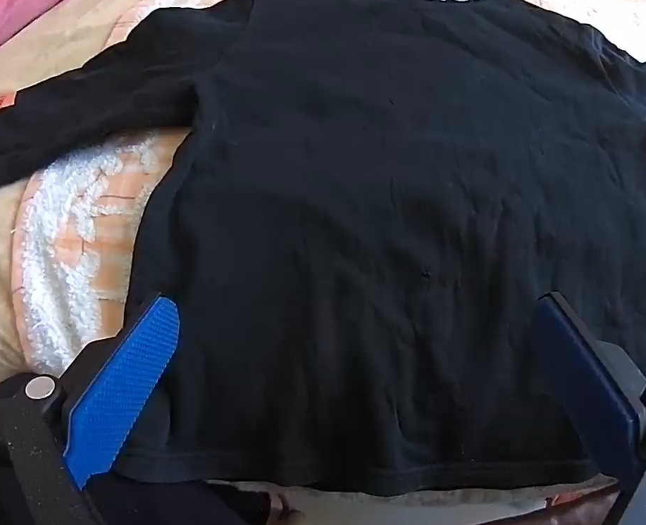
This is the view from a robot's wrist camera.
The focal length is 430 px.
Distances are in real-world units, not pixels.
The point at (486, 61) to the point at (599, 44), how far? 14.4 cm
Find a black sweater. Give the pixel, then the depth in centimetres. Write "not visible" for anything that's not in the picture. (408, 182), 28.2 cm
